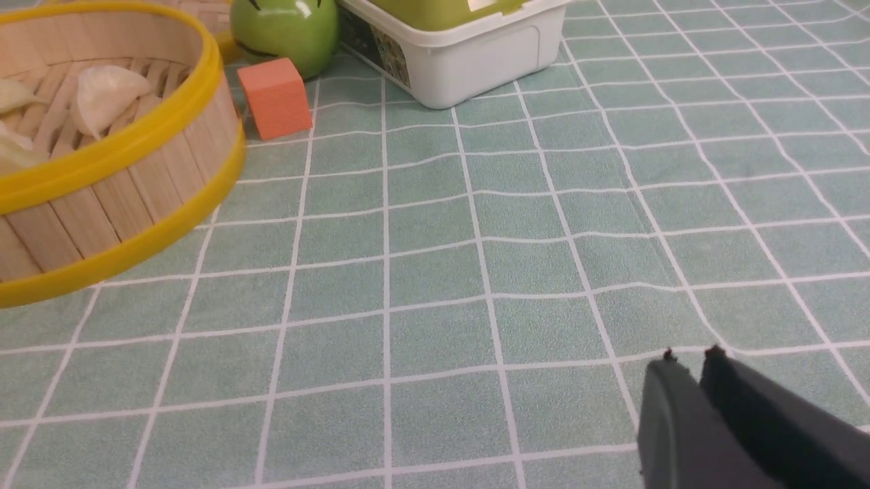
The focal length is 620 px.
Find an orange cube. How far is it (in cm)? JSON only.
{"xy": [274, 96], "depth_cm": 38.1}
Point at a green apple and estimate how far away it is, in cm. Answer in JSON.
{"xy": [286, 31], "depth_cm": 40.3}
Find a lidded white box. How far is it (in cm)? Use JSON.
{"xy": [470, 57], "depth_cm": 39.0}
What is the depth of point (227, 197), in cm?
35.9
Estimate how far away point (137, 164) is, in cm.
29.5
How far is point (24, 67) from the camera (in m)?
0.416
